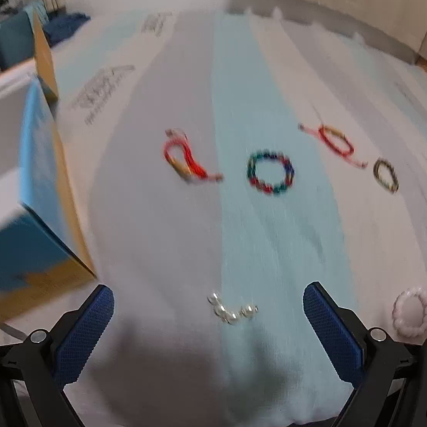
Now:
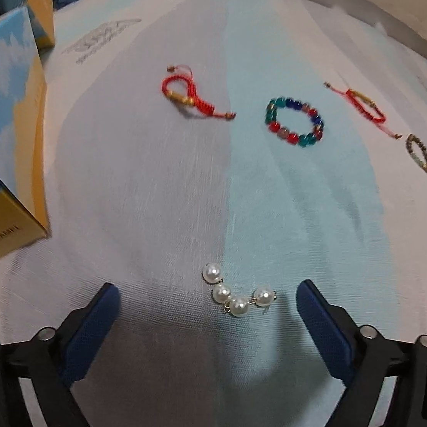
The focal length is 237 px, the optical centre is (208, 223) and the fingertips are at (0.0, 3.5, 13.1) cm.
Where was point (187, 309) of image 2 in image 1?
[199, 321]
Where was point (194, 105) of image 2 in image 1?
[191, 171]
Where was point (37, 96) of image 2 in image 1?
[61, 160]
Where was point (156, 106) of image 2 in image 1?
[161, 171]
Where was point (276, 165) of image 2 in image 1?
[256, 213]
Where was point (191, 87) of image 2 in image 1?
[187, 152]
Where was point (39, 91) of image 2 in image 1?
[61, 156]
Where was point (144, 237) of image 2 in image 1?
[166, 276]
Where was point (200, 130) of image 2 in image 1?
[197, 192]
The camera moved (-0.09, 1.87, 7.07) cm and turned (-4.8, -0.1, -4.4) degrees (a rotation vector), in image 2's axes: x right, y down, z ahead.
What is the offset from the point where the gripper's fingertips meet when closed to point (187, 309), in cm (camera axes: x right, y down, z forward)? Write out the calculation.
Match in image 1: (199, 321)
Lens distortion: too large to triangulate
Estimated depth ~ 12.5 cm
Right of the camera ~ -1.1 cm
Down from the camera ~ 4.8 cm
Offset = (right, down, depth) - fingertips = (-1.1, 4.8, 12.5) - (0.0, 3.5, 13.1) = (-1.1, 1.3, -0.6) cm
Would the fingertips close on that exact spot? maybe
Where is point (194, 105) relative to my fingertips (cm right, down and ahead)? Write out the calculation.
Match in image 1: (191, 171)
Lens distortion: too large to triangulate
Estimated depth ~ 18.0 cm
Right of the camera ~ -1.1 cm
Down from the camera ~ -9.8 cm
Offset = (right, down, depth) - fingertips = (-1.1, -9.8, 18.0) - (0.0, 3.5, 13.1) = (-1.1, -13.3, 4.9) cm
Would the fingertips close on that exact spot? no
